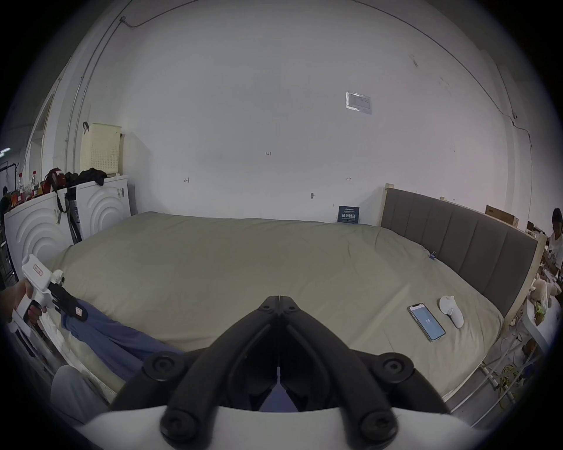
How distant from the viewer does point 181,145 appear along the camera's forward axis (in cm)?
105.7

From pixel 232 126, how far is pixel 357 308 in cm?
127.2

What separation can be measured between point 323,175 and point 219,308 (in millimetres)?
1078

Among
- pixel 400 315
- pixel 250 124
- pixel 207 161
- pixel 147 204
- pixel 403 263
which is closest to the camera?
pixel 400 315

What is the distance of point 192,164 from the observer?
1.109 metres

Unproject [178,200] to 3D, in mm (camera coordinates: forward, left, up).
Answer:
(1186, 839, 200)

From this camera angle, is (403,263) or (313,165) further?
(313,165)

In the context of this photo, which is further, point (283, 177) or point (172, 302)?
point (283, 177)

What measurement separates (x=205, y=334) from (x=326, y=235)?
2.472 ft

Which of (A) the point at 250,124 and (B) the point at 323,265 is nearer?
(B) the point at 323,265

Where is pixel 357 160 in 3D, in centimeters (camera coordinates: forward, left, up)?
(112.3, -57.9, 48.9)

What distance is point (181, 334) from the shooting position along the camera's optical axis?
0.269 m

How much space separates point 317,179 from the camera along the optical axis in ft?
3.822

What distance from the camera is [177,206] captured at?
1198mm

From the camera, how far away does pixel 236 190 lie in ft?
3.864

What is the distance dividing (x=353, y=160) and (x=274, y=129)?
627mm

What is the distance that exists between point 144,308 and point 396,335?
2.112ft

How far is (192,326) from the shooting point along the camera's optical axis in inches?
11.67

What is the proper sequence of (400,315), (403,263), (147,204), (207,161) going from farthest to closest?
(147,204)
(207,161)
(403,263)
(400,315)

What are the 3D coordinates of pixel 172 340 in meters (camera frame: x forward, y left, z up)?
(0.246, 0.230, -0.243)

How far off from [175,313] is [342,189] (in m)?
1.229

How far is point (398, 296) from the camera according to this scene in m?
0.414

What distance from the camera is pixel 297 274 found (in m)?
0.539
